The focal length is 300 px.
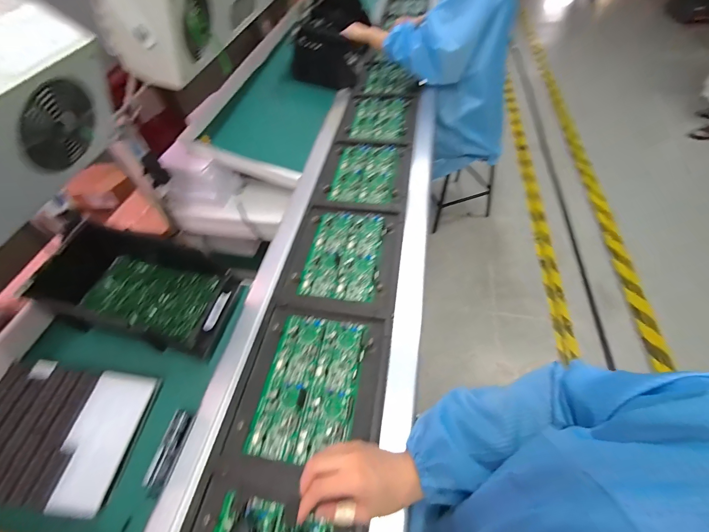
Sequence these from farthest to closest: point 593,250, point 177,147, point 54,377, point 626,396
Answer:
point 593,250, point 177,147, point 54,377, point 626,396

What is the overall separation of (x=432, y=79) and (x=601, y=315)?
1.18 meters

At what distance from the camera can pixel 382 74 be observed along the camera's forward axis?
1.10 meters

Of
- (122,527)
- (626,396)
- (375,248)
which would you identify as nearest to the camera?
(626,396)

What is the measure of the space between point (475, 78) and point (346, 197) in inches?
28.10

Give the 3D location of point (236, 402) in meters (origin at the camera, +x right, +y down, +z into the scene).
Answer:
(-0.186, 0.216, 0.474)

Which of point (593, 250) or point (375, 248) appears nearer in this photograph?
point (375, 248)

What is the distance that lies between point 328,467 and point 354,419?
111mm

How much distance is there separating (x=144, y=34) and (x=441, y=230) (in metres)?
1.33

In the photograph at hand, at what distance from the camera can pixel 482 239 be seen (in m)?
1.52

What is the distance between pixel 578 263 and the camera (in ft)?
4.72

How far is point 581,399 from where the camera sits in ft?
1.06

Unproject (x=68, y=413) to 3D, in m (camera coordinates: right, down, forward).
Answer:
(-0.383, 0.197, 0.403)

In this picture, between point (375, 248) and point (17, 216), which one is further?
point (375, 248)

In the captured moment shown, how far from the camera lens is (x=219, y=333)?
20.14 inches

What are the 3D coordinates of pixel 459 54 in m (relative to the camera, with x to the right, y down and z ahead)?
(0.332, -0.667, 0.951)

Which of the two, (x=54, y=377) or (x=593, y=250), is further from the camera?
(x=593, y=250)

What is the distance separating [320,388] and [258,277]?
267 mm

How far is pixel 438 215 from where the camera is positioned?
1.53 metres

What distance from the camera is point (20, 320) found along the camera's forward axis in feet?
1.47

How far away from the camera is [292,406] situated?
0.47 meters

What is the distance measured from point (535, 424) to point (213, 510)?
1.392ft

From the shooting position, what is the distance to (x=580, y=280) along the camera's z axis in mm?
1368
